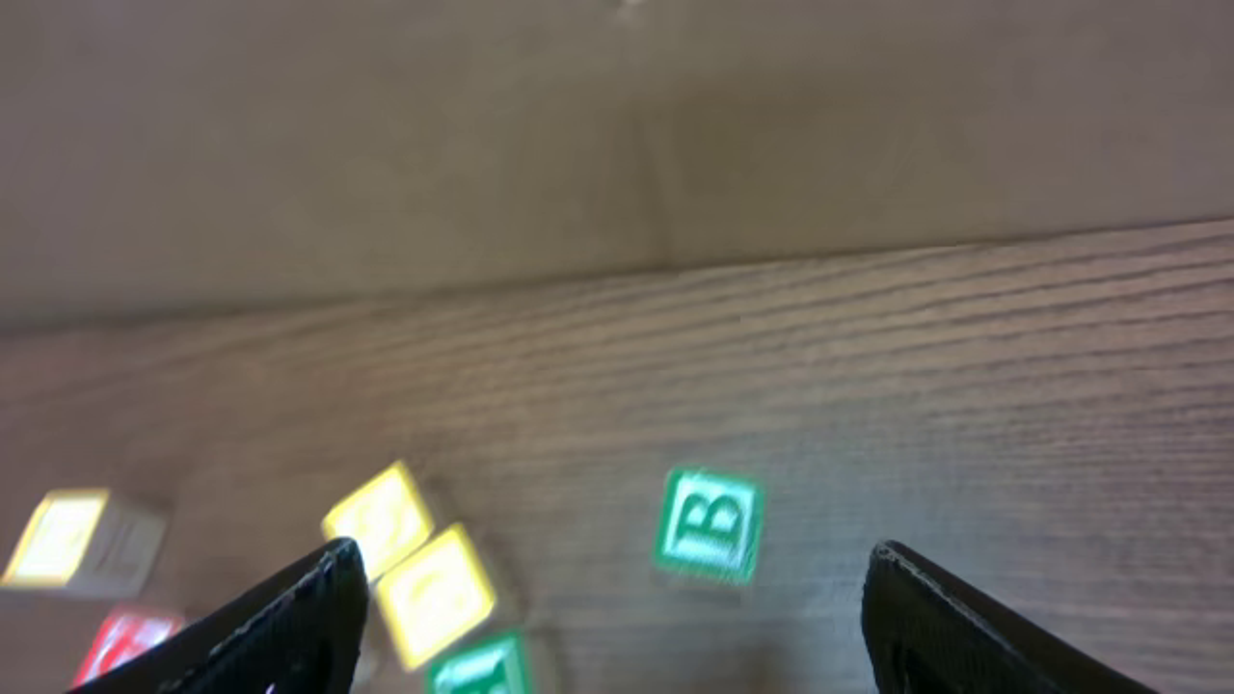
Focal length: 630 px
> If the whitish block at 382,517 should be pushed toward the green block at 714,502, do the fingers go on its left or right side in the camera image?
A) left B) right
A
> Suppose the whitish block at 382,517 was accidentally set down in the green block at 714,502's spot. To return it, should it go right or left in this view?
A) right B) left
B
